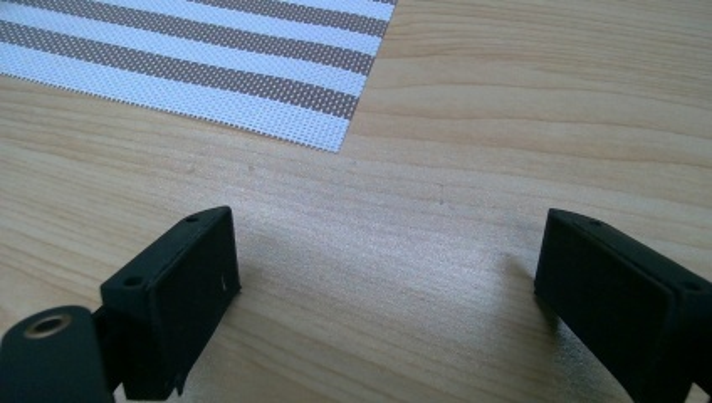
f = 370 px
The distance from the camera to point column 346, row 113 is 130 millimeters.
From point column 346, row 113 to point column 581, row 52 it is 102 millimeters.
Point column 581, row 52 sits 148 millimeters from the camera.
